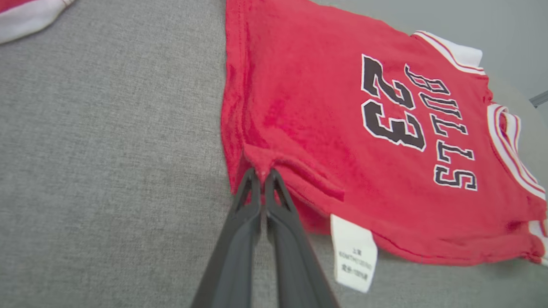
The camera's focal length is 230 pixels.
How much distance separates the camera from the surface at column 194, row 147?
6.0 in
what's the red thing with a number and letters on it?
a bulls jersey
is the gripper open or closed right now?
it's closed, with its tips pinching some fabric.
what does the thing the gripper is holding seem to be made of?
soft fabric
